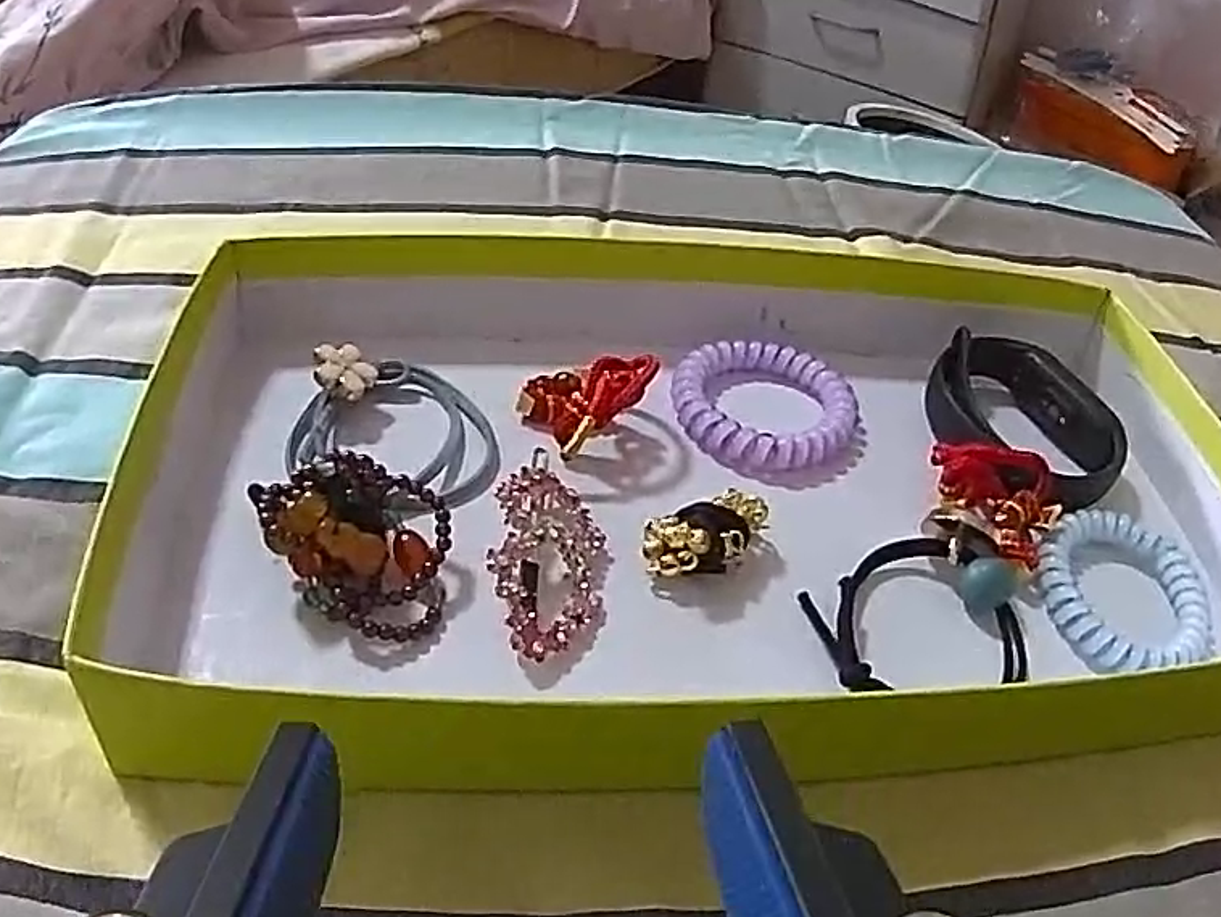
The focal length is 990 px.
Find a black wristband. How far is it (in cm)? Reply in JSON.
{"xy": [1025, 419], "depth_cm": 27.6}
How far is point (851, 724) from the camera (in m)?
0.166
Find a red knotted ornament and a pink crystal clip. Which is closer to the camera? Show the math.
Red knotted ornament: at (590, 395), depth ≈ 24.1 cm
Pink crystal clip: at (545, 576), depth ≈ 21.6 cm
Comparison: 21.6 < 24.1
Closer: pink crystal clip
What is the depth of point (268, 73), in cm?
80.2
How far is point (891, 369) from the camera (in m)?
0.287
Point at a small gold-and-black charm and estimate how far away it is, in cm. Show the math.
Pixel: (706, 540)
Endpoints: (645, 559), (767, 518)
Size in pixels = √((767 − 645)² + (559 − 518)²) = 129 px
Actual size ≈ 3.0 cm
Distance = focal length × actual size / size in pixels = 990 × 3.0 / 129 = 23.0 cm
